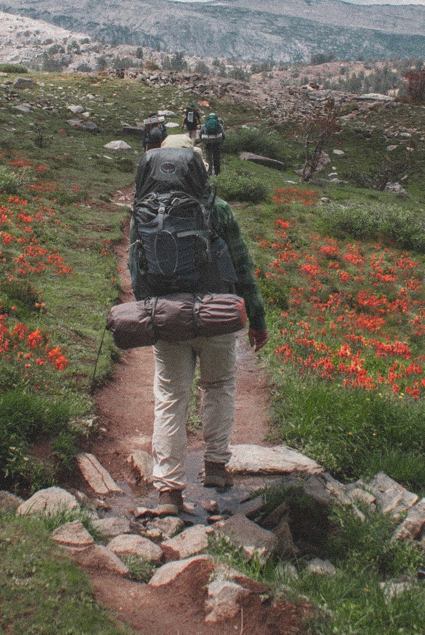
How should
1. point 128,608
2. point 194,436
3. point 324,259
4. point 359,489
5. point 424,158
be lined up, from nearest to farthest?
point 128,608
point 359,489
point 194,436
point 324,259
point 424,158

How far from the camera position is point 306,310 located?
48.0 feet

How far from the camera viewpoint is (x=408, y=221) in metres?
23.2

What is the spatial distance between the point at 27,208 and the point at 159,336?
541 inches

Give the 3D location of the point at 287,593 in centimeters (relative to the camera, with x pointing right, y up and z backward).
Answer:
(57, -206, -529)

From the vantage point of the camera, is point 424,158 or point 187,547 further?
point 424,158

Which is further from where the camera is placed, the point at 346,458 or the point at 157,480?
the point at 346,458

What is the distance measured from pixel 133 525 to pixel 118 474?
1331 mm

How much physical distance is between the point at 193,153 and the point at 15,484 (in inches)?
161

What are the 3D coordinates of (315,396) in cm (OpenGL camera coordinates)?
(149, -106, -944)

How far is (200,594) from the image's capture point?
538 cm

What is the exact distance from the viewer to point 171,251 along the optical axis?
20.9ft

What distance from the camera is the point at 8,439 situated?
23.7 ft

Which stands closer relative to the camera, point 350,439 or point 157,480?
point 157,480

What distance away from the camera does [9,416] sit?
24.4 ft

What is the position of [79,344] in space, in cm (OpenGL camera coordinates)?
(-229, -39, -1080)

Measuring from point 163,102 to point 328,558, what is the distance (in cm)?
5634

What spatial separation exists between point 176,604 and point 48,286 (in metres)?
8.87

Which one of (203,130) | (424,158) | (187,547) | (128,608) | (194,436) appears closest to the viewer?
(128,608)

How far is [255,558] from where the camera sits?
19.5ft

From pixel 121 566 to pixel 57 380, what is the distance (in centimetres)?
390

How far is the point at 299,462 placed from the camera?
819 centimetres

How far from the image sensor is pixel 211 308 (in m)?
6.31
